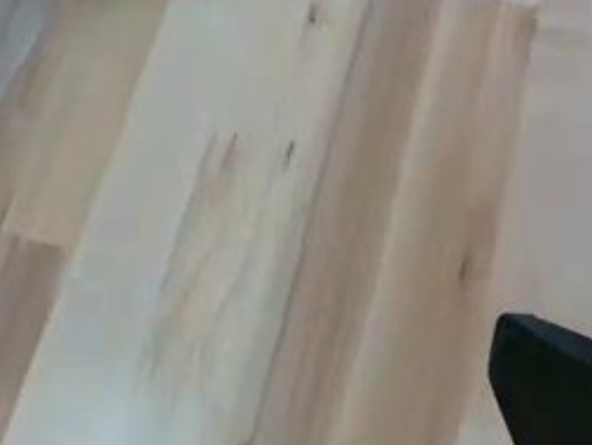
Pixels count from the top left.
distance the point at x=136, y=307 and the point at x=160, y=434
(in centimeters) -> 5.5 cm
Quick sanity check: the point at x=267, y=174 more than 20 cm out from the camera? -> yes
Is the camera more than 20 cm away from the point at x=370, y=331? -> yes
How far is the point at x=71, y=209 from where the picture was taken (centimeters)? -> 33.9 cm
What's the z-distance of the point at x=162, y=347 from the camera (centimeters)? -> 31.8 cm
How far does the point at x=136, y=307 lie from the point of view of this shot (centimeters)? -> 32.4 cm
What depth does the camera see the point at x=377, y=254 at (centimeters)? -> 33.7 cm
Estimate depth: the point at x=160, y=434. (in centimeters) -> 30.5 cm
